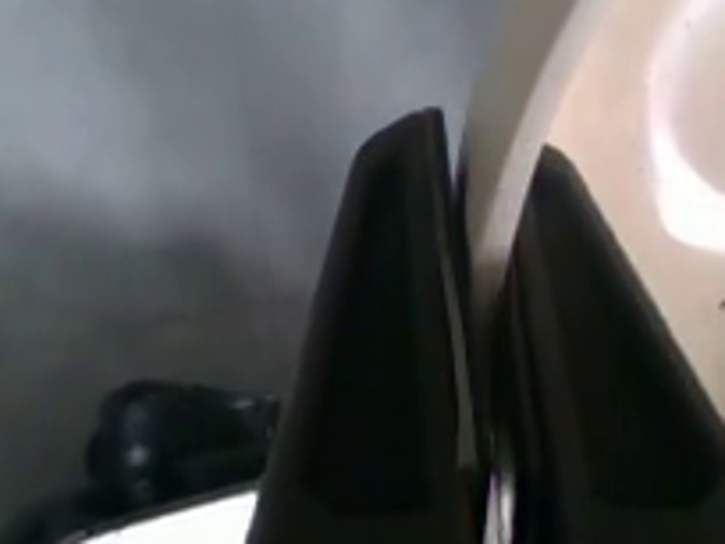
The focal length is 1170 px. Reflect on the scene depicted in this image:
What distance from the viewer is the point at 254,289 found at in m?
0.809

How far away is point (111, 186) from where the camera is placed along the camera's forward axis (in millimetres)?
758

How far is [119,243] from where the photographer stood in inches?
30.10

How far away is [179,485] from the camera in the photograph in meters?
0.561

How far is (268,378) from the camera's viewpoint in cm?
82.3

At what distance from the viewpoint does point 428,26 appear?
0.846 metres

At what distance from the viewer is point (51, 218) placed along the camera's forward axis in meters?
0.745

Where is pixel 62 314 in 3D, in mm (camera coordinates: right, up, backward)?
(-194, -27, -754)

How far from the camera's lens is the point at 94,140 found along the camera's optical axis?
2.463 feet

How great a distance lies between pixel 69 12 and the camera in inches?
28.95

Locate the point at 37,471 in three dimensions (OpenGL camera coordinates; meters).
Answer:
(-0.210, -0.128, -0.759)
